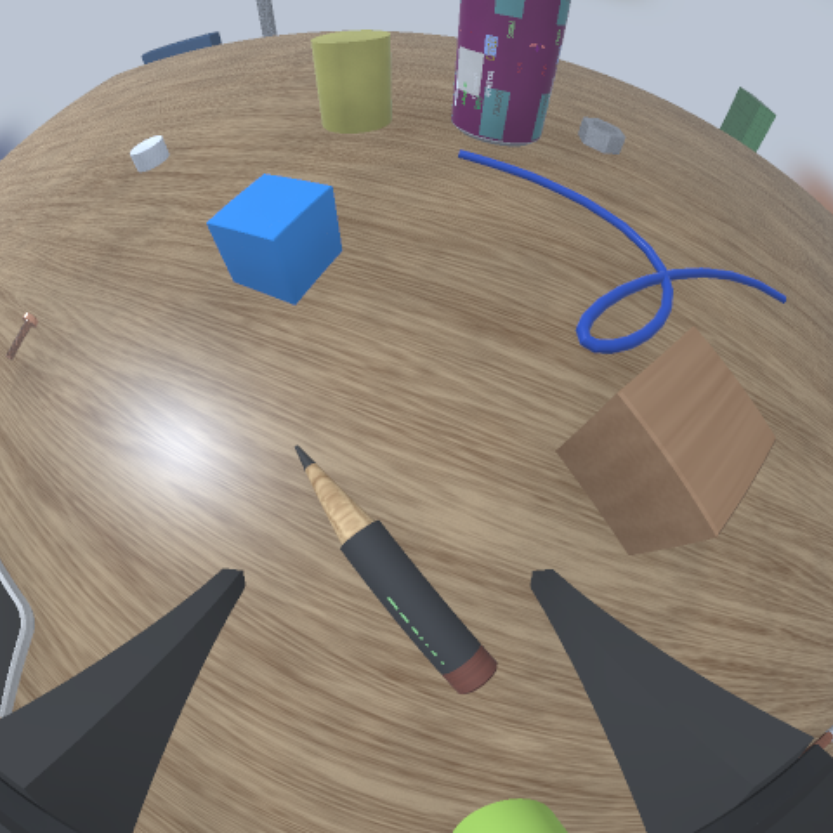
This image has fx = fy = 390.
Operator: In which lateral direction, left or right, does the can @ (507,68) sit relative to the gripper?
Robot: Right
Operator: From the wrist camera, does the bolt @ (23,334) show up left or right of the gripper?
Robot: Left
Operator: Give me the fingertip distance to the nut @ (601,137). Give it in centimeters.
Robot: Approx. 31.6 centimeters
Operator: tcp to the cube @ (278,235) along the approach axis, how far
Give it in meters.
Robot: Approx. 0.034 meters
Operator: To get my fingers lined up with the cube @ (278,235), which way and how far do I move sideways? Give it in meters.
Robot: Left 0.037 meters
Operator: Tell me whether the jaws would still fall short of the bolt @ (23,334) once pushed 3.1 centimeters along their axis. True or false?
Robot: True
